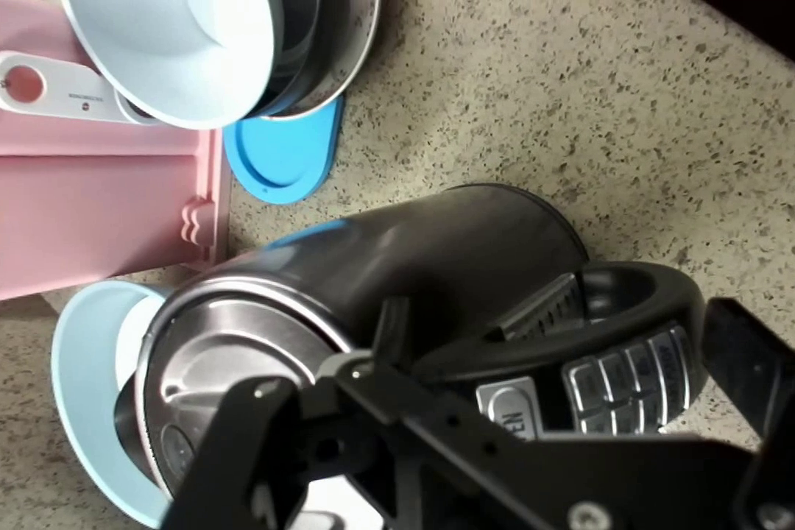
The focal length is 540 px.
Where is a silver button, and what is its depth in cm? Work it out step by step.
Position in the image: (585, 380)
Edges: (578, 361), (593, 408)
Span in pixels = sqrt((593 - 578)^2 + (408 - 361)^2) = 49 px
Physical span ≈ 1.5 cm
Depth = focal length * physical span / span in pixels = 540 * 1.5 / 49 = 16.5 cm
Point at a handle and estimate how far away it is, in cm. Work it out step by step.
Position in the image: (35, 85)
Edges: (67, 118), (77, 64)
Span in pixels = sqrt((77 - 67)^2 + (118 - 64)^2) = 55 px
Physical span ≈ 3.5 cm
Depth = focal length * physical span / span in pixels = 540 * 3.5 / 55 = 34.4 cm
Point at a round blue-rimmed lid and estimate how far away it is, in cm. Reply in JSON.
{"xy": [281, 152], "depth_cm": 44.2}
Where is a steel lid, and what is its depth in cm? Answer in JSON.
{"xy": [235, 339], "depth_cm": 18.6}
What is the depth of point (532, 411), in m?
0.151
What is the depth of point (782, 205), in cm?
31.9
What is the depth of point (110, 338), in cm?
49.1
